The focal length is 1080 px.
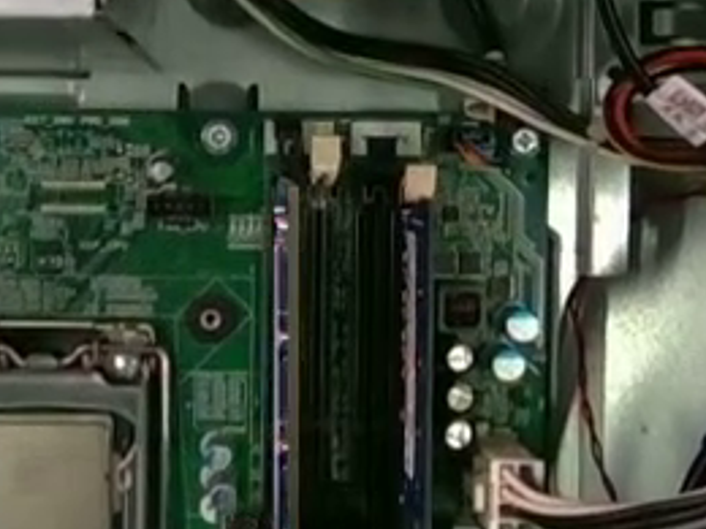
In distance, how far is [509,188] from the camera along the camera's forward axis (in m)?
0.26

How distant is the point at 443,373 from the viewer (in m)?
0.26

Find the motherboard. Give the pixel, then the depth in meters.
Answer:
(90, 221), 0.249 meters

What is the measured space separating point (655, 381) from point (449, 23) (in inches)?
4.15

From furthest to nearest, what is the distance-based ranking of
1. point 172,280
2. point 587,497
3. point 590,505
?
point 587,497 → point 172,280 → point 590,505

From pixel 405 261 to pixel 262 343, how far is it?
40mm

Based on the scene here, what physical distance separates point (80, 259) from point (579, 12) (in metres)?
0.14

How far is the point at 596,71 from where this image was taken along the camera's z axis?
266 mm

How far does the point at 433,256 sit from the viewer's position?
0.25 metres

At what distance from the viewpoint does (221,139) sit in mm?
250

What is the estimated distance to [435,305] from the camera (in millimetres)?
255

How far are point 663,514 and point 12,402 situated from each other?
14.2cm

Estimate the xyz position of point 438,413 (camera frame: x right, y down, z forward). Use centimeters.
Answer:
(1.9, 3.4, 25.8)

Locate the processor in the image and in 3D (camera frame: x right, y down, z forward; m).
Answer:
(50, 486), at (-0.071, 0.052, 0.251)

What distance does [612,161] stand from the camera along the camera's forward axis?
10.51 inches

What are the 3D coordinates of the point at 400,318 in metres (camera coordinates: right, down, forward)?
(0.010, 0.012, 0.252)

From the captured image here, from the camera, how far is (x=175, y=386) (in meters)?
0.26

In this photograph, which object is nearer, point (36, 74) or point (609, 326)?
point (36, 74)

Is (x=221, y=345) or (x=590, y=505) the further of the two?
(x=221, y=345)
